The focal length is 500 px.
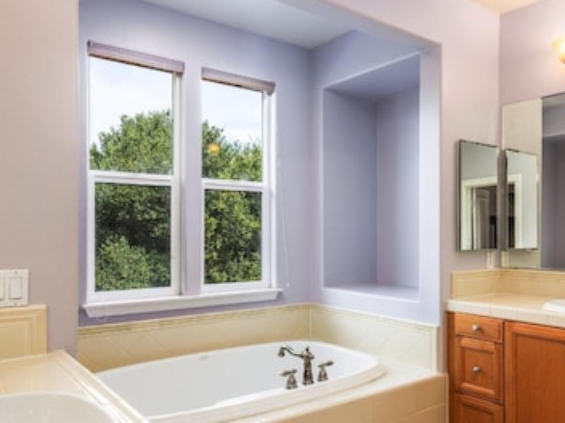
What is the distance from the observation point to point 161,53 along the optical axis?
122 inches

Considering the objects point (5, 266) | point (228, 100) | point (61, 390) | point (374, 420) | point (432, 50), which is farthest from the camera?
point (228, 100)

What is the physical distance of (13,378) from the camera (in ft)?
4.60

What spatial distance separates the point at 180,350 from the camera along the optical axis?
3078 mm

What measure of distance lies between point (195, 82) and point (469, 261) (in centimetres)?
204

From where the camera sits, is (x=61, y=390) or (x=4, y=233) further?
(x=4, y=233)

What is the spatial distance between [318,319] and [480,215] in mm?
1367

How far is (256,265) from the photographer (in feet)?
11.6

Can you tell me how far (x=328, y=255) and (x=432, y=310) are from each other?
104 cm

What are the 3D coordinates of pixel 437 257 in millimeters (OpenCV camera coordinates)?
(876, 256, 2724)

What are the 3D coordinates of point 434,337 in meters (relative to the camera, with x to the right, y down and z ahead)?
(0.85, 0.70, 2.71)

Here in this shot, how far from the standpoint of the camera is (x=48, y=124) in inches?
65.9

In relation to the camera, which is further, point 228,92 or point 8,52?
point 228,92

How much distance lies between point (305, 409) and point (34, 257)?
125cm

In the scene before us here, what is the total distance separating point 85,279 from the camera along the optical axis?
2.87 metres

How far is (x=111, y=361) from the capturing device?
2854 mm

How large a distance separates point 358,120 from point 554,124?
149 centimetres

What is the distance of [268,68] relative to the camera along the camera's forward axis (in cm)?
354

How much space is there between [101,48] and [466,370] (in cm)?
271

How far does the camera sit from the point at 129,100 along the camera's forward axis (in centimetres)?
310

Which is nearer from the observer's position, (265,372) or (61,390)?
(61,390)

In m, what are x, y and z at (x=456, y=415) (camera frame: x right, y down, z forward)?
(0.96, 1.12, 2.66)

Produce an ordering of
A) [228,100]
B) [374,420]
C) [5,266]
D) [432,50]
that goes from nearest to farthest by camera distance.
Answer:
[5,266] → [374,420] → [432,50] → [228,100]
